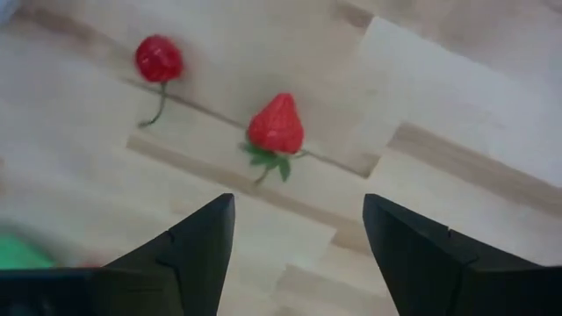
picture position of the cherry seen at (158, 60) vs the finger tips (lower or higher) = higher
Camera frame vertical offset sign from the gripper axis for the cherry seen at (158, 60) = up
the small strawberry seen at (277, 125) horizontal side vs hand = left
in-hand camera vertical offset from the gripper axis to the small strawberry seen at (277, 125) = up: 0.019 m
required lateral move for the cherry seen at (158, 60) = left
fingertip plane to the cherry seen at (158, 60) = 0.061 m
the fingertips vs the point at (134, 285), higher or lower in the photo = higher
